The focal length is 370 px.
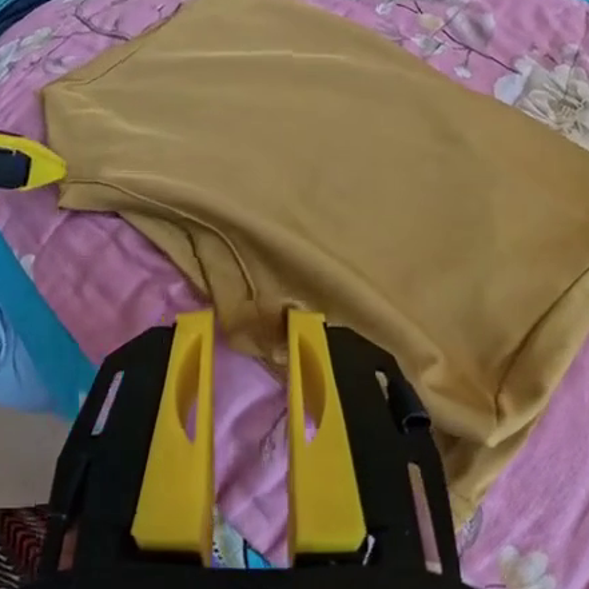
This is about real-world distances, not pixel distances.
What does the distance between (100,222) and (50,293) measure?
6.2 cm

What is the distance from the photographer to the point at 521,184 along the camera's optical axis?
22.1cm

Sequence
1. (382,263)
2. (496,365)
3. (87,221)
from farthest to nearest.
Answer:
1. (87,221)
2. (382,263)
3. (496,365)

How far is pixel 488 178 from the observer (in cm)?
22.5

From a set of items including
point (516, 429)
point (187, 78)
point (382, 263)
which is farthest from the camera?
point (187, 78)

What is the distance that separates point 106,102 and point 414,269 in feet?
0.92

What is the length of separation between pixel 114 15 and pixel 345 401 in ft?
1.67

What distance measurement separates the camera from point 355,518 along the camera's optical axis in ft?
0.20

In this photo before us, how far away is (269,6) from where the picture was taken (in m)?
0.31

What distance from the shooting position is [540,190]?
0.22 meters

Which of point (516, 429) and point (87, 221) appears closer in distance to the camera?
point (516, 429)

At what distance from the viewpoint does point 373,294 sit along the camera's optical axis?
18.4 centimetres

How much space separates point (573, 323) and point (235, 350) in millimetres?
180

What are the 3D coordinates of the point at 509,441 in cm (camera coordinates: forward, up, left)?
(14.9, -6.5, -10.0)

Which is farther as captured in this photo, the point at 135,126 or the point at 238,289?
the point at 135,126

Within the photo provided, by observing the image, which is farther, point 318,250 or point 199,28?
point 199,28

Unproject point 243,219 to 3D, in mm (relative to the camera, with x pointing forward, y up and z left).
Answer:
(203, 42, 28)

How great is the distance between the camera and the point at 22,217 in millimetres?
250

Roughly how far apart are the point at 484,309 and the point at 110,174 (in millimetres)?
247

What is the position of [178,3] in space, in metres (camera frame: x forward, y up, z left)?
(0.346, 0.340, 0.124)

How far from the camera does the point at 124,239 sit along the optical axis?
0.22 m

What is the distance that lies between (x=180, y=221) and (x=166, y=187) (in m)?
0.03

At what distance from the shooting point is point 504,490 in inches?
6.07
